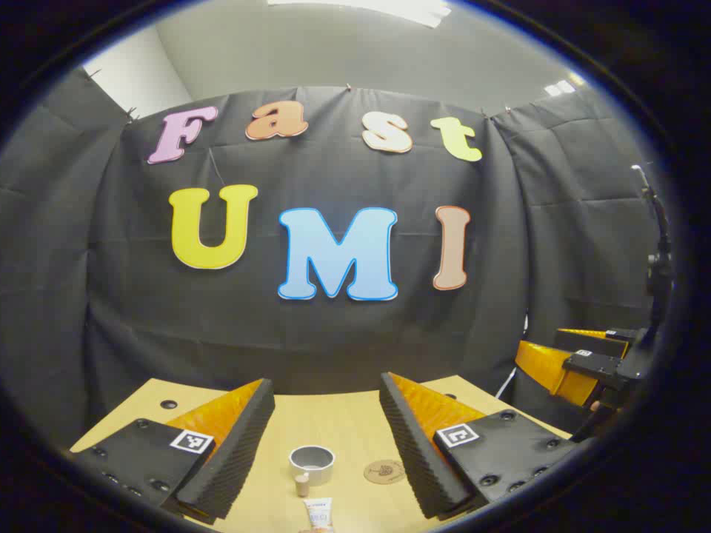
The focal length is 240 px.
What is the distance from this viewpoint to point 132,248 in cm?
61.6

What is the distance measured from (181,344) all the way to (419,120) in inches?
56.74

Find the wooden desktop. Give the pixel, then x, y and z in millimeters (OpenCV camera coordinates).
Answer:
(336,421), at (-33, 488, 519)

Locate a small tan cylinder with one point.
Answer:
[301, 484]

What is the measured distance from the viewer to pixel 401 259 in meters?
0.798

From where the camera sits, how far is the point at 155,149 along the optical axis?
0.641m

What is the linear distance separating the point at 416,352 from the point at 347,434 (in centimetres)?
43.7

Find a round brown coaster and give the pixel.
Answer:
[385,472]

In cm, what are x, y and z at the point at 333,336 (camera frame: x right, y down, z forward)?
(-6.8, 26.5, 75.0)

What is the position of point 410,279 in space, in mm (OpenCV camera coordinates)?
(193, 50, 801)

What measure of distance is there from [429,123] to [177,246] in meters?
1.205

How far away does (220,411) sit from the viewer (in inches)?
3.19

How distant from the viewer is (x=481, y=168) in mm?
872

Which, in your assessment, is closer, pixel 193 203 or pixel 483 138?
pixel 193 203

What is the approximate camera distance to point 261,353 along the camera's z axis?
27.73 inches

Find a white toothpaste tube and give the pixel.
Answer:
[318, 512]

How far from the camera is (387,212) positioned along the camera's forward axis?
796 millimetres

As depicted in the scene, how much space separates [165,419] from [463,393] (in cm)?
94.0

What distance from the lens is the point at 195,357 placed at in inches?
25.57

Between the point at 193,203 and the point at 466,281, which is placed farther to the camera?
the point at 466,281
